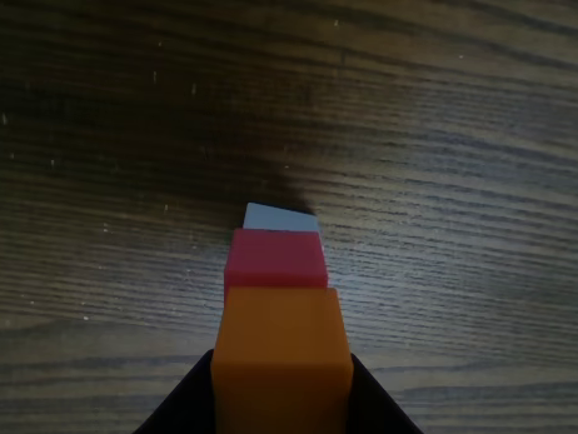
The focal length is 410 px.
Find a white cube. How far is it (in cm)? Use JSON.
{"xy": [280, 220], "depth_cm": 14.5}
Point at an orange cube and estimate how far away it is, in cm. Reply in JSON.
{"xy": [280, 350], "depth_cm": 8.1}
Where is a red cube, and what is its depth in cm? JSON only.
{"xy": [274, 262], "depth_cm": 11.2}
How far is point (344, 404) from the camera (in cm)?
8.0
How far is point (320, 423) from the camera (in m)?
0.080
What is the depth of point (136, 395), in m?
0.179
